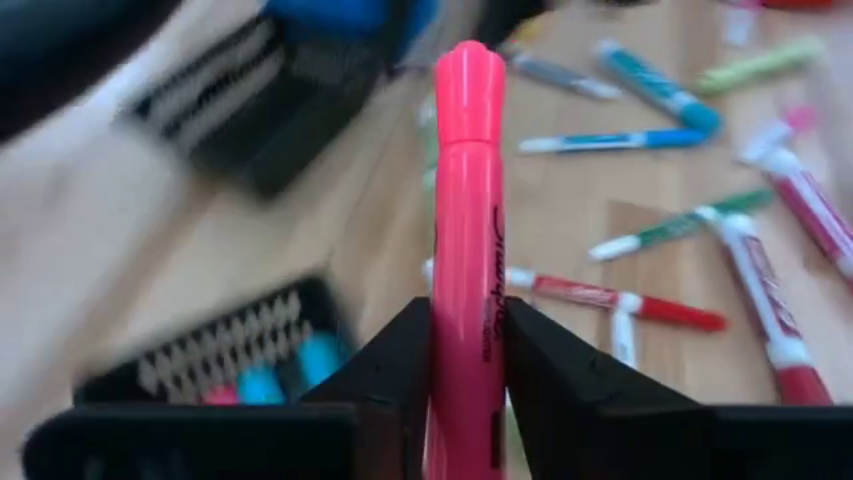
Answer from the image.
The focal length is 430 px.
Estimate the vertical offset, in the gripper frame, from the end-effector axis to the light-blue marker near <641, 78>. [centimetres] Use a full sentence.
Answer: In the wrist view, the vertical jog that puts the tool tip in line with the light-blue marker near <641, 78> is 6.3 centimeters up.
Looking at this frame, how far are the fingertips from the green marker near <676, 227>? [centimetres] Use a full sentence.
Answer: The distance separating the green marker near <676, 227> from the fingertips is 22.0 centimeters.
How far do the arm's fingertips sit from the pink marker near <469, 307>? [centimetres] Use a full sentence.
Answer: From the end effector fingertips to the pink marker near <469, 307> it is 1.7 centimeters.
Checking alignment with the light-blue marker near <641, 78>: does the arm go left or right? Use a full sentence.
Answer: Aligning the TCP with the light-blue marker near <641, 78> requires a shift to the right.
how much further forward from the fingertips to the light-blue marker near <641, 78>
[centimetres] Use a full sentence.
Answer: The along-axis distance from the fingertips to the light-blue marker near <641, 78> works out to 27.5 centimeters.
